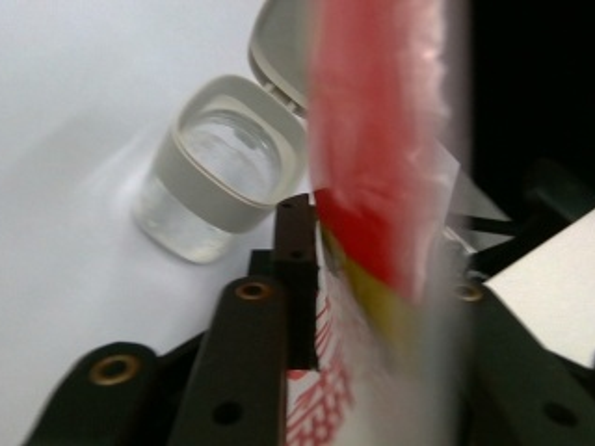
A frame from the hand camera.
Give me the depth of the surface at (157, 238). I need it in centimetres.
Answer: about 27 centimetres
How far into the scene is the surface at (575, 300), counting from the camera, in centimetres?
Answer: about 11 centimetres
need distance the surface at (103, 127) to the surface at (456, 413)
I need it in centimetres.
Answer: about 29 centimetres
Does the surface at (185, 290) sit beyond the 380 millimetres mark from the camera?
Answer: no
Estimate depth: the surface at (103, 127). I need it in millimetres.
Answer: about 287 millimetres
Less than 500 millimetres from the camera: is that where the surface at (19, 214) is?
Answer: yes
